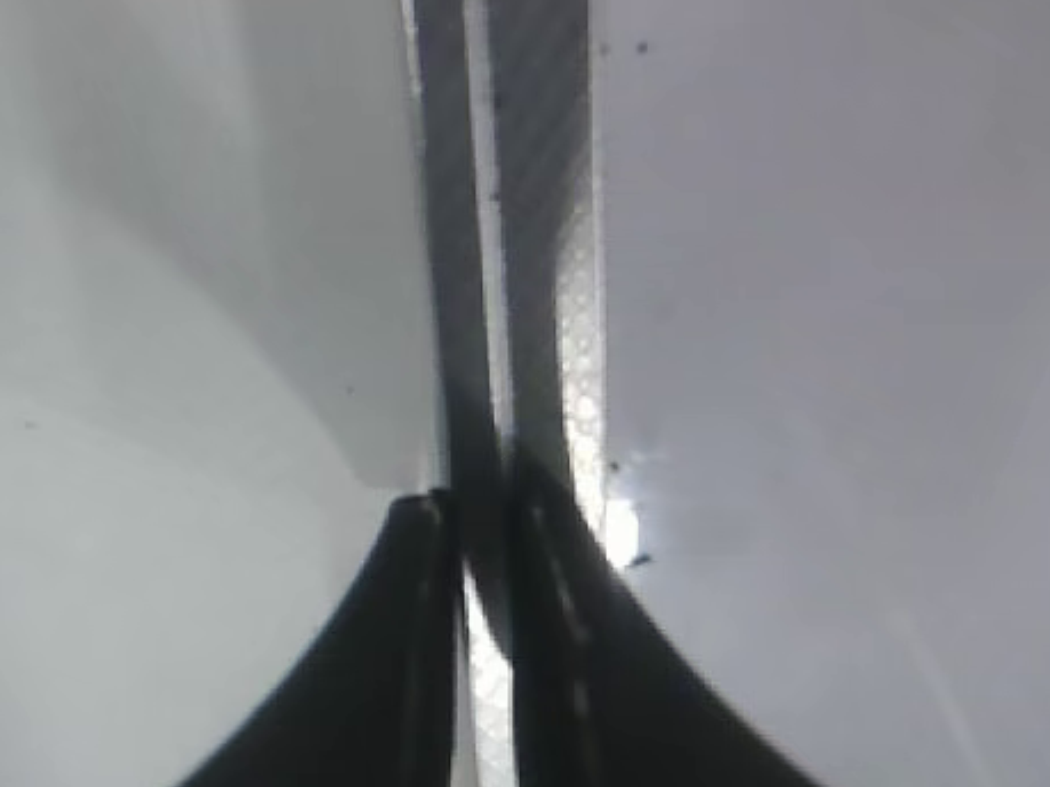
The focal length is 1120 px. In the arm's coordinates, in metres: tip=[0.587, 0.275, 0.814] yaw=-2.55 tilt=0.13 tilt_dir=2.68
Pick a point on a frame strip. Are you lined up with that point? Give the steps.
Frame strip: at (499, 117)
Spot straight below the gripper: (475, 482)
Error right in the image ≈ 0.002 m
Error up in the image ≈ 0.049 m
Image right, in the arm's axes = (cos(yaw), sin(yaw)) = (cos(-2.55), sin(-2.55)) = (-0.830, -0.558)
Image up, in the arm's axes = (-sin(yaw), cos(yaw)) = (0.558, -0.830)
Move = error right * image right + error up * image up = 0.002 * (-0.830, -0.558) + 0.049 * (0.558, -0.830) = (0.026, -0.042) m
Target = tip + move = (0.587, 0.275) + (0.026, -0.042) = (0.613, 0.233) m
Distance to move = sqrt(0.026^2 + (-0.042)^2) = 0.049 m
Lined up (within 0.02 m)? 0.049 >= 0.02, so no
